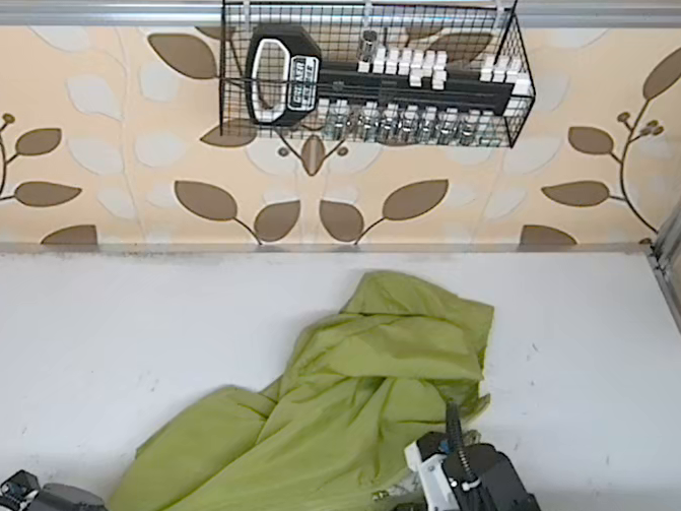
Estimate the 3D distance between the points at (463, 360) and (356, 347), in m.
0.17
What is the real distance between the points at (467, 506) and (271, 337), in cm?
41.3
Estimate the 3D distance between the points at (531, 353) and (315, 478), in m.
0.42
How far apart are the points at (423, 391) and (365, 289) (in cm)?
18.8
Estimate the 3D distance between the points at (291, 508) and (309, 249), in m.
0.51
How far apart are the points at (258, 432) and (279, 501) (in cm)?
9.6
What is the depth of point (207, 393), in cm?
103.8
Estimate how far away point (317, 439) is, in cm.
92.3
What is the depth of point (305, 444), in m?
0.92
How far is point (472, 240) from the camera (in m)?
1.26
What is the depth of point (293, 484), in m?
0.89
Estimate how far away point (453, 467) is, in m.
0.74
